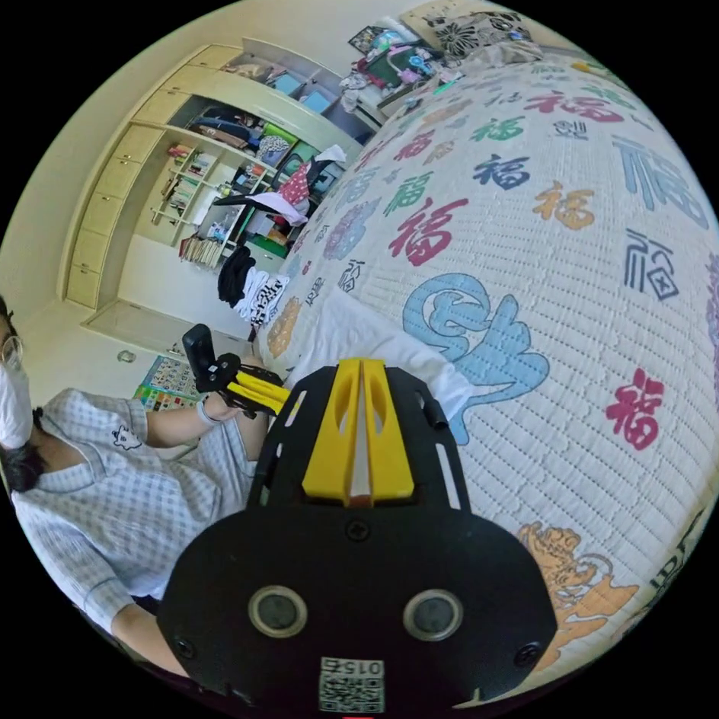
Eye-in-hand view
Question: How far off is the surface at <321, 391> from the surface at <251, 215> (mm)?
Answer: approx. 2378 millimeters

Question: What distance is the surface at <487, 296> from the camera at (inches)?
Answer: approx. 6 inches

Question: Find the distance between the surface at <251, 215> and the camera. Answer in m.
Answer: approx. 1.68 meters

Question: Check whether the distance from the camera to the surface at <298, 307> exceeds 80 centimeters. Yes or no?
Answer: no

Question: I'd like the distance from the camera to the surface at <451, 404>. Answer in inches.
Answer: approx. 6 inches

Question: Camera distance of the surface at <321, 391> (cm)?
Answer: approx. 9 centimeters

